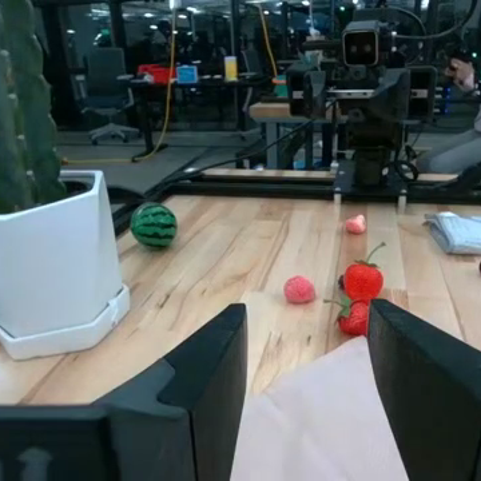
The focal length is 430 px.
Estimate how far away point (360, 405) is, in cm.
32.3
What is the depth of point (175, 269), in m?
0.539
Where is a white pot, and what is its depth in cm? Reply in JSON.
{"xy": [34, 255], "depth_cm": 34.4}
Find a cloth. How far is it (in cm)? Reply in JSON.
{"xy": [478, 235], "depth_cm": 55.6}
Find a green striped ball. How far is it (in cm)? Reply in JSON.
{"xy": [155, 221], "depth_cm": 57.2}
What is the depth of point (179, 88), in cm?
422.7
